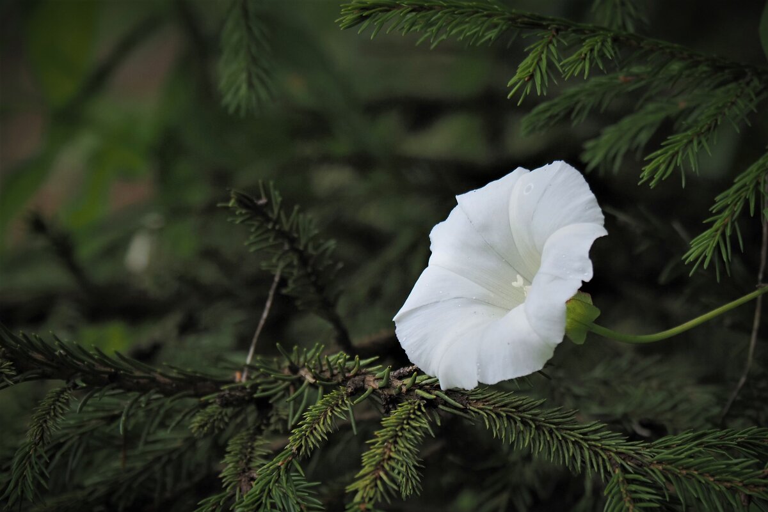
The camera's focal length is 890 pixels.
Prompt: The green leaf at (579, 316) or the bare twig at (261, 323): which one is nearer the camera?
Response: The green leaf

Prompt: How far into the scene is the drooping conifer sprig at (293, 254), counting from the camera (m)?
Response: 0.232 meters

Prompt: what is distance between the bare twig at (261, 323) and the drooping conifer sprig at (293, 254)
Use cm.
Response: 2.0 centimeters

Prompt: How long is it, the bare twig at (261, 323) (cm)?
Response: 3.2 centimeters

